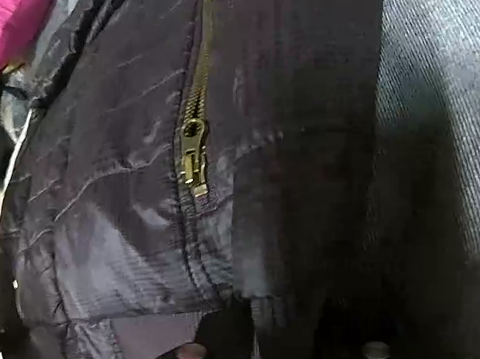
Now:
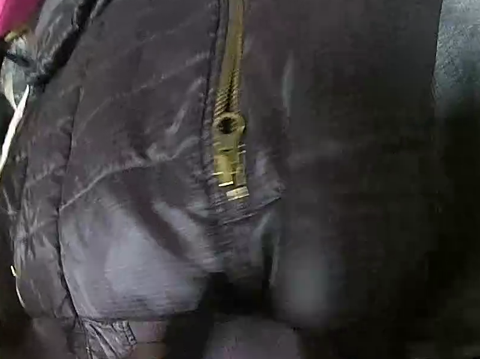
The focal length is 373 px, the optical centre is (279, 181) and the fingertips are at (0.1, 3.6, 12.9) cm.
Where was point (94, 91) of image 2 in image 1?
[86, 110]
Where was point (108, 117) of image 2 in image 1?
[96, 131]
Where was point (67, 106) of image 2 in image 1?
[65, 126]
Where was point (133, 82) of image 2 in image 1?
[118, 99]
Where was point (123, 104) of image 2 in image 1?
[108, 119]
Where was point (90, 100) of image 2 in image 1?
[82, 118]
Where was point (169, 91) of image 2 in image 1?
[148, 104]
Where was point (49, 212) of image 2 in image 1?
[46, 223]
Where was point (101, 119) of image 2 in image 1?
[90, 134]
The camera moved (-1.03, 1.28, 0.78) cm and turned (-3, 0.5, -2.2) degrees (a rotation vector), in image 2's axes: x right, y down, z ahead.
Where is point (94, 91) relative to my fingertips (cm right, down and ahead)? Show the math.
Match in image 1: (86, 110)
Lens distortion: too large to triangulate
Depth ≈ 22.3 cm
Right of the camera ≈ -12.4 cm
Down from the camera ≈ -6.0 cm
From the fingertips = (right, down, depth) - fingertips = (-12.4, -6.0, 22.3) - (0.1, 3.6, 12.9) = (-12.5, -9.6, 9.4) cm
Would the fingertips close on that exact spot? no
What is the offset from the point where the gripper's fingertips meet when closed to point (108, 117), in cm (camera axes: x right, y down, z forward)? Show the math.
Match in image 1: (96, 131)
Lens distortion: too large to triangulate
Depth ≈ 19.4 cm
Right of the camera ≈ -9.7 cm
Down from the camera ≈ -3.6 cm
From the fingertips = (right, down, depth) - fingertips = (-9.7, -3.6, 19.4) - (0.1, 3.6, 12.9) = (-9.8, -7.2, 6.5) cm
Would the fingertips close on that exact spot? no
